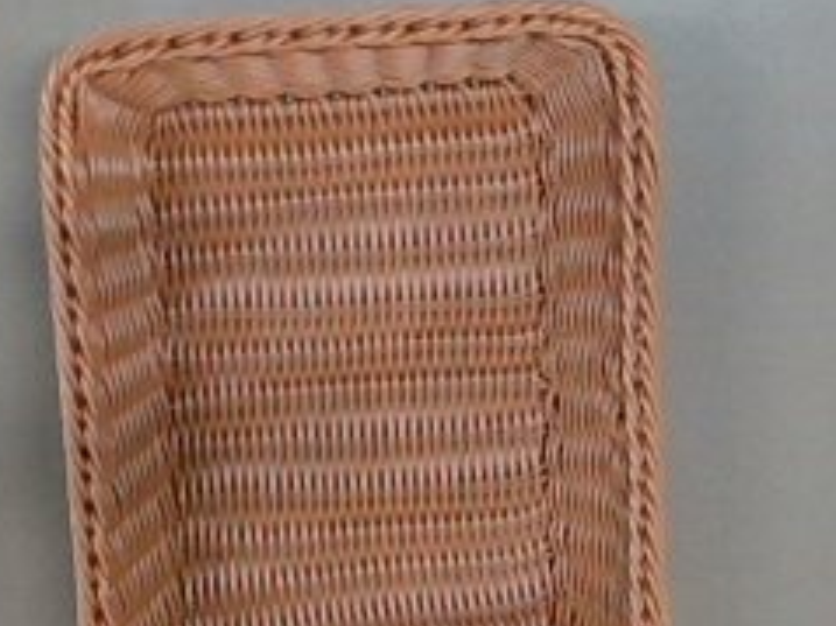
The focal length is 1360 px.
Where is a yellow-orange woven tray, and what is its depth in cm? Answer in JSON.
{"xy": [351, 239], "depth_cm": 59.9}
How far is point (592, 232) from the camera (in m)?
0.564
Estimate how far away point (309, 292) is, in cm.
60.3
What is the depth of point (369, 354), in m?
0.607
